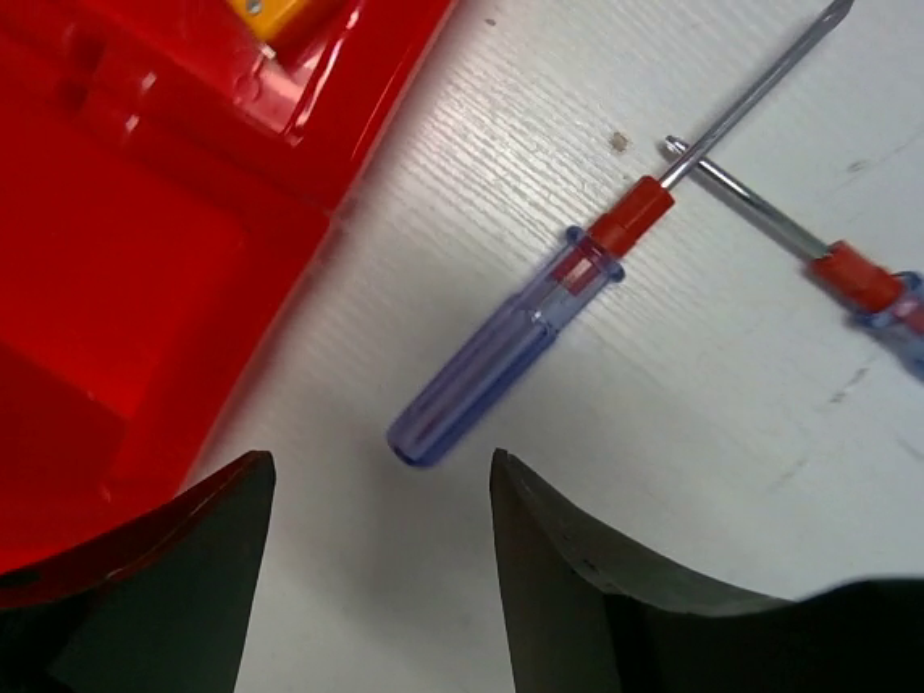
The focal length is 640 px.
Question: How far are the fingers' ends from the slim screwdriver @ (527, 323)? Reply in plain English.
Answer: The gap is 8 cm.

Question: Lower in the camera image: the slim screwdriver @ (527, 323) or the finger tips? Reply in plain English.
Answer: In the camera image, the finger tips appear lower than the slim screwdriver @ (527, 323).

